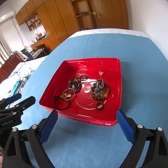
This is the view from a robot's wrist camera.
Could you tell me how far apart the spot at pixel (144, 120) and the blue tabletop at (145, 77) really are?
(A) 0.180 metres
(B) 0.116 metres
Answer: A
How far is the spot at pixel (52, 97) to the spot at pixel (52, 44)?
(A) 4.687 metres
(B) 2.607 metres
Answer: B
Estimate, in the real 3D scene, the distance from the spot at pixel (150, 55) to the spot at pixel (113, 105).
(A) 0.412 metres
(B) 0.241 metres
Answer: A
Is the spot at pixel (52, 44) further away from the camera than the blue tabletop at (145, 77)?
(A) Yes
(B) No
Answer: A
